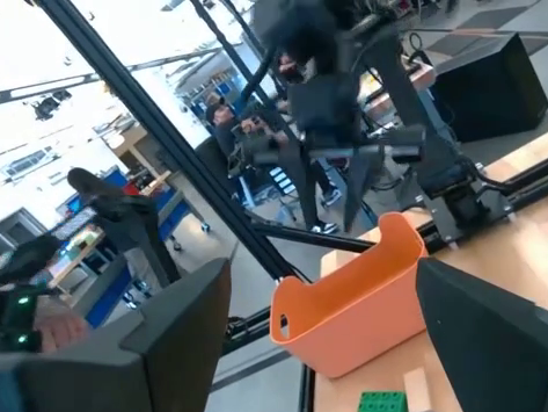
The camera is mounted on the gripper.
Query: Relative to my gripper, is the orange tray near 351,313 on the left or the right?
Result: right
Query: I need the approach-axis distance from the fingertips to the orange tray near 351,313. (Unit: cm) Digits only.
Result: 33.7
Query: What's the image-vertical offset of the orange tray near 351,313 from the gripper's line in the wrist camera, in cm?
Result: 26.3 down
